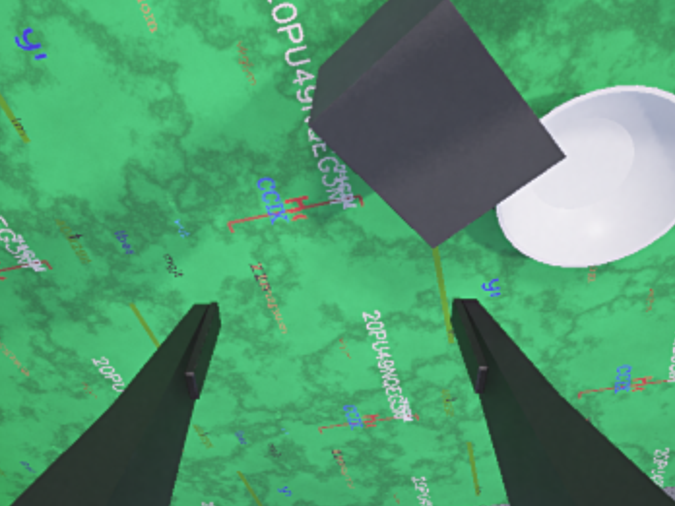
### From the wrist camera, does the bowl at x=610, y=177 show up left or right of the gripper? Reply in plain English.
To bring the tool in line with the bowl, nudge it right.

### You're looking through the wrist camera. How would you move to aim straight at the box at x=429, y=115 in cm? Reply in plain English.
The end effector points straight at the box after shifting 4.3 cm to the right and 3.8 cm up.

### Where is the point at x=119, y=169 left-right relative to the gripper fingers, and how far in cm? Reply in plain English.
The off-center distance of the point at x=119, y=169 from the gripper centerline is 15.0 cm to the left.

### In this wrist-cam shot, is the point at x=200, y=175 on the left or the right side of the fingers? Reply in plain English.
In this image, the point at x=200, y=175 sits on the gripper's left.

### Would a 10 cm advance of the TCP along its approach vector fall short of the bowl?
yes

